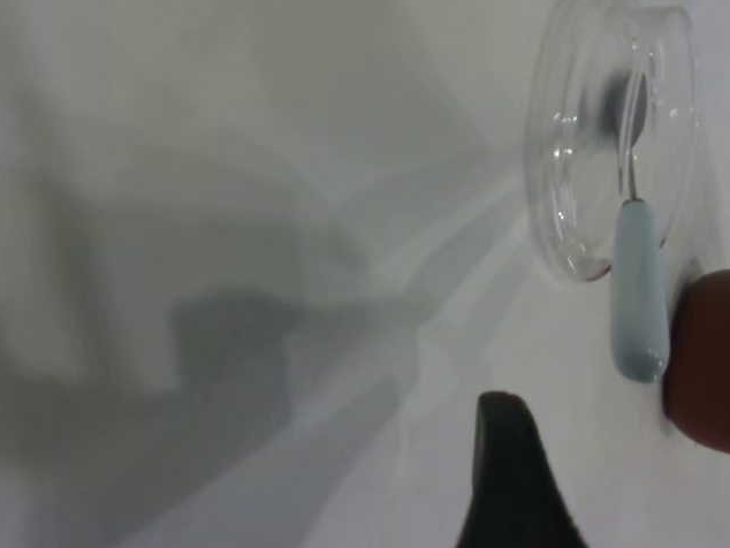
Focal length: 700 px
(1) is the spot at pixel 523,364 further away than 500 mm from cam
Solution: no
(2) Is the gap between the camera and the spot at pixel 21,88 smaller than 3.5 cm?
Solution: no
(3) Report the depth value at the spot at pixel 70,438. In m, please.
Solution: approximately 0.098 m
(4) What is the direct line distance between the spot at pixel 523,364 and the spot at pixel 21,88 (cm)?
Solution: approximately 16.8 cm
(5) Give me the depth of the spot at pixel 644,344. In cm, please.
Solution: approximately 12.8 cm
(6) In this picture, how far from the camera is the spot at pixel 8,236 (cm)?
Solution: approximately 8.8 cm
